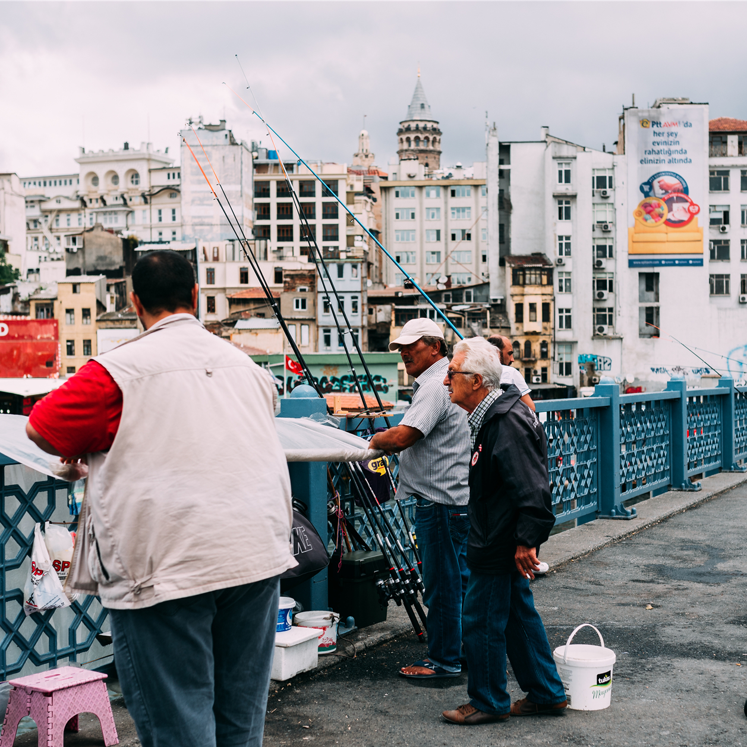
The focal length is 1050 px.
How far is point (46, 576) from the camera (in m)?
4.570
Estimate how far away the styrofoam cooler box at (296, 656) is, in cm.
546.1
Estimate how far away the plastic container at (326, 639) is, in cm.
591.8
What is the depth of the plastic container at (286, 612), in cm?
569.9
